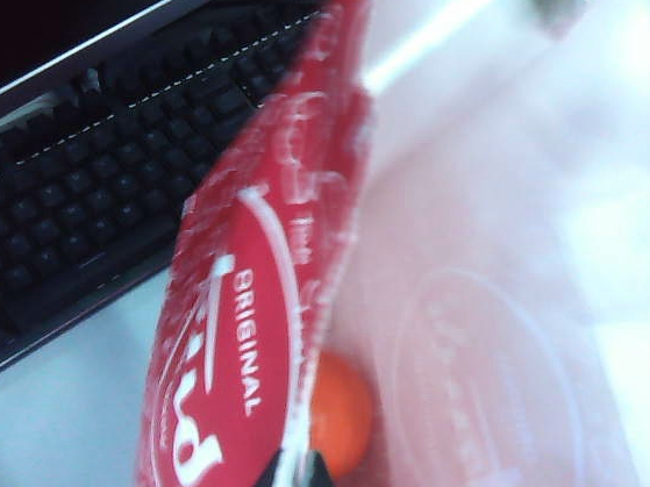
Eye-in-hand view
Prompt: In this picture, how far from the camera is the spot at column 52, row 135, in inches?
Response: The camera is 15.3 in from the spot at column 52, row 135.

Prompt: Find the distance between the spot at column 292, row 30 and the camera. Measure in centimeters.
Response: It's 45.4 cm away.

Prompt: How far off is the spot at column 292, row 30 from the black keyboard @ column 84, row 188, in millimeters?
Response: Estimated: 214 mm.

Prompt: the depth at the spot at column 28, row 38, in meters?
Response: Somewhere near 0.263 m.

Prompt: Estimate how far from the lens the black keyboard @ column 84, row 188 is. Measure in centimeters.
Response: It's 37.7 cm away.

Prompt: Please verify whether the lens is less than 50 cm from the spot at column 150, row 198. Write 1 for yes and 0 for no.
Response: 1

